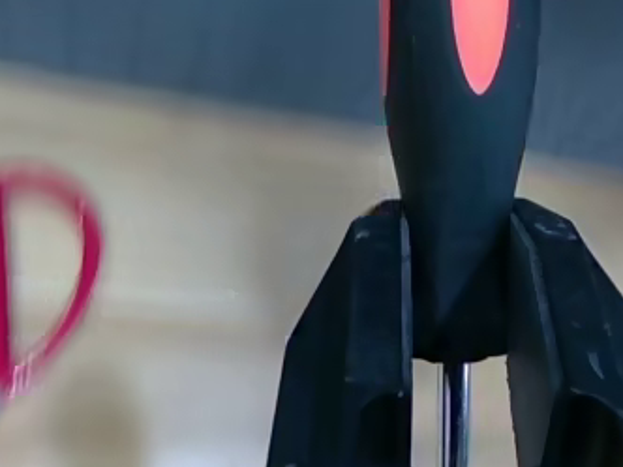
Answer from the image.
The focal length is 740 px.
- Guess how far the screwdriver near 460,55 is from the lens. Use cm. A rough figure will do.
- I'd say 10 centimeters.
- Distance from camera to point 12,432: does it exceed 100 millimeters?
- Yes.
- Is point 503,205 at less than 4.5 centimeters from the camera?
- No.
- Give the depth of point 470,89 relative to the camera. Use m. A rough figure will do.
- 0.10 meters.
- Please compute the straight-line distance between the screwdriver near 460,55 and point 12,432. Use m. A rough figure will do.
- About 0.22 meters apart.
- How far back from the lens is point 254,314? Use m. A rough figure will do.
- Roughly 0.30 meters from the viewpoint.
